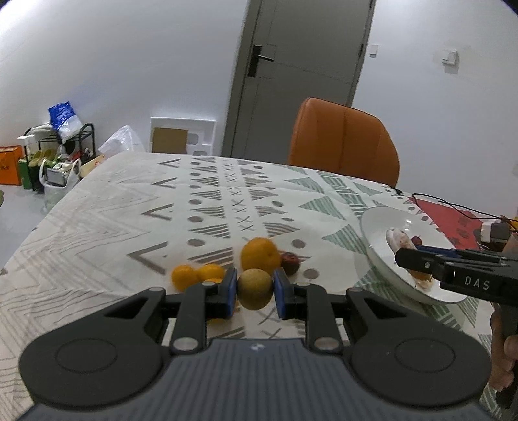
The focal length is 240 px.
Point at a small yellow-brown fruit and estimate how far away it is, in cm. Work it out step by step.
Pixel: (255, 288)
Opposite edges: (255, 268), (255, 310)
Size in the image = 310 - 268 = 42 px
True size ≈ 2.4 cm
Depth = focal length · true size / size in the image = 240 · 2.4 / 42 = 13.7 cm
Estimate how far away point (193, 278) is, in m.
0.208
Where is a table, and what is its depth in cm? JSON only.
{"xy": [106, 207], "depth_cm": 28.4}
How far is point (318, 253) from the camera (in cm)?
29.0
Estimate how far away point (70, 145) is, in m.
1.302
